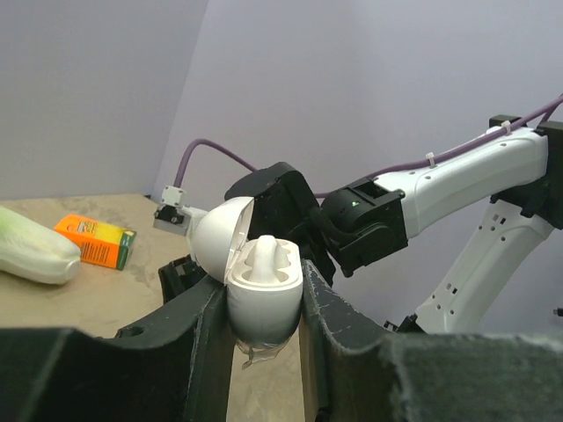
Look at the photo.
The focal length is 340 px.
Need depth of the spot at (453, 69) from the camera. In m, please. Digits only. 0.671
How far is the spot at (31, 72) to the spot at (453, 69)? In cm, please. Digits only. 78.4
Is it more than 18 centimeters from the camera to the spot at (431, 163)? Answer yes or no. yes
